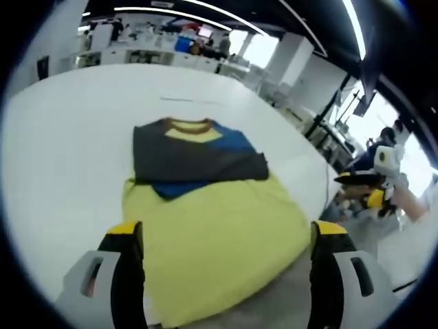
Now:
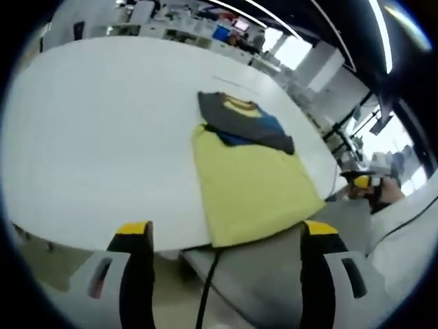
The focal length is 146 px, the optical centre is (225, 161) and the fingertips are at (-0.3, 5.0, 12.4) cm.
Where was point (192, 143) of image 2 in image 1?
[122, 205]
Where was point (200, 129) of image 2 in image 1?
[129, 186]
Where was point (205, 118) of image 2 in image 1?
[135, 168]
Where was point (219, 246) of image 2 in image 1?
[170, 327]
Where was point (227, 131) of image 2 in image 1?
[166, 179]
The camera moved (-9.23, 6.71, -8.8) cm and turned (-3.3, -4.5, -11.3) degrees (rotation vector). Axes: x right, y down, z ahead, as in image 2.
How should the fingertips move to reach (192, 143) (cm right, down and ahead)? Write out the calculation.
Same point in image 1: (122, 205)
Lens distortion: too large to triangulate
Depth by eye ≈ 27.7 cm
Right of the camera ≈ -6.4 cm
Down from the camera ≈ -3.5 cm
Offset = (right, down, depth) - fingertips = (-6.4, -3.5, 27.7) - (-0.3, 5.0, 12.4) = (-6.1, -8.5, 15.3) cm
Between the fingers? no
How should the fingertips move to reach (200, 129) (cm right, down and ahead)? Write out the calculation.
Same point in image 1: (129, 186)
Lens distortion: too large to triangulate
Depth by eye ≈ 30.1 cm
Right of the camera ≈ -5.3 cm
Down from the camera ≈ -6.7 cm
Offset = (right, down, depth) - fingertips = (-5.3, -6.7, 30.1) - (-0.3, 5.0, 12.4) = (-5.0, -11.7, 17.7) cm
Between the fingers? no
